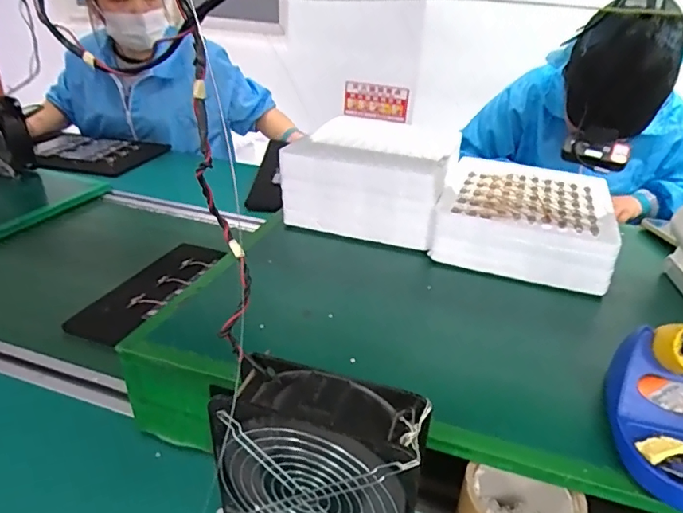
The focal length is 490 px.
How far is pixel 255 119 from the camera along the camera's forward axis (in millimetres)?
1333

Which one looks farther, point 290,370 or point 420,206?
point 420,206

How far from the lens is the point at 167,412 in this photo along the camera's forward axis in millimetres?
456

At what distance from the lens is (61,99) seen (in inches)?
57.87

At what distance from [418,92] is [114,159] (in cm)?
93.6

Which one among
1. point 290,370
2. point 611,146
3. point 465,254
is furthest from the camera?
point 611,146

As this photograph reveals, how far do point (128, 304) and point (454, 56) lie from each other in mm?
1060

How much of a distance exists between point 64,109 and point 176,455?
1375 millimetres

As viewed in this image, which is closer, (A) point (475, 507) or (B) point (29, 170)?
(A) point (475, 507)

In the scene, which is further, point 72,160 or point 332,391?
point 72,160

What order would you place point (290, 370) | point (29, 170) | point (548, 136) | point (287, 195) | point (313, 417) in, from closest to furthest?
point (313, 417), point (290, 370), point (287, 195), point (548, 136), point (29, 170)

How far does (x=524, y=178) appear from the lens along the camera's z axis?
0.679 metres

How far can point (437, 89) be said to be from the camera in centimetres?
149.4

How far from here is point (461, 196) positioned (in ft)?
2.039

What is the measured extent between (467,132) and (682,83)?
1.066 meters

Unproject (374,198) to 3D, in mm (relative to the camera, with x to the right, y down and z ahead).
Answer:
(40, -70, 598)

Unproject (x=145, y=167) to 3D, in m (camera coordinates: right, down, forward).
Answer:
(-0.452, -0.204, 1.155)

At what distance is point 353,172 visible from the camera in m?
0.589

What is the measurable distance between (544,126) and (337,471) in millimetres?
810

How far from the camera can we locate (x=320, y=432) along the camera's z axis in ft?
1.052

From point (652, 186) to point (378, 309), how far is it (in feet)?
2.218

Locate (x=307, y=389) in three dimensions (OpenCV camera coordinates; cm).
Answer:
(-2.4, 9.5, 35.0)

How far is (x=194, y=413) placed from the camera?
1.450ft
